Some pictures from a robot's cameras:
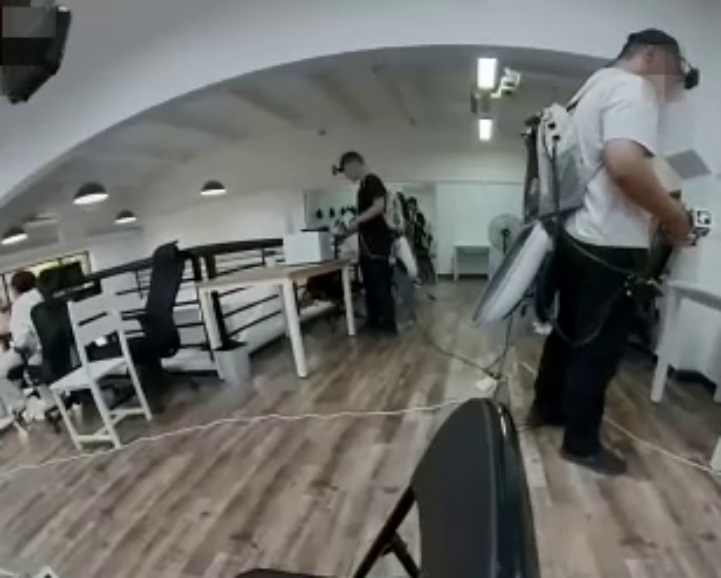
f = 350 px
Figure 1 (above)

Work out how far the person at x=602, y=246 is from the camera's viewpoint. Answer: 1.07 metres
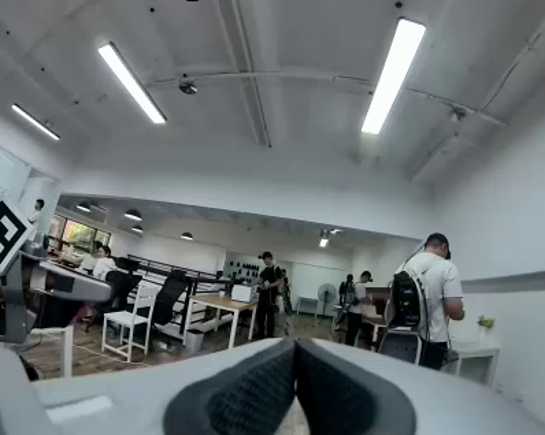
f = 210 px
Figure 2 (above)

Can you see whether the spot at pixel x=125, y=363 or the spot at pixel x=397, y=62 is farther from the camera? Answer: the spot at pixel x=125, y=363
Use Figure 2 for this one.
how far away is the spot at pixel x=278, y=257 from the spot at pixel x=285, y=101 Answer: 4.58 metres
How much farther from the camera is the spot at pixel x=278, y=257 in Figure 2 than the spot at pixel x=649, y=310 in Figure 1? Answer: 4.12 metres
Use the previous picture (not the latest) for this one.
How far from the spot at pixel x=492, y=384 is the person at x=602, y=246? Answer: 1.31 metres
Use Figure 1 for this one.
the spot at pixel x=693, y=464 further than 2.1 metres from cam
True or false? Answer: false
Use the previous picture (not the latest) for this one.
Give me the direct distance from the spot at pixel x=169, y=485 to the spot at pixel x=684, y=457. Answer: 2.49 metres
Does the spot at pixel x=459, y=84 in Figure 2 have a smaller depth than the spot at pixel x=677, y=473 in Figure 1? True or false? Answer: false
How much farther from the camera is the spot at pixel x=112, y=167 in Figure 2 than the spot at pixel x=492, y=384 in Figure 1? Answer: 2.03 metres
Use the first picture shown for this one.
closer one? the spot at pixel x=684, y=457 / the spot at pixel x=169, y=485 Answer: the spot at pixel x=684, y=457
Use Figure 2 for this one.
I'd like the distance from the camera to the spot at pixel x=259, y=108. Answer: 2.78 metres
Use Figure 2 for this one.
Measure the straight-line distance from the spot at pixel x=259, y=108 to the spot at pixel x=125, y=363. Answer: 3.52 metres
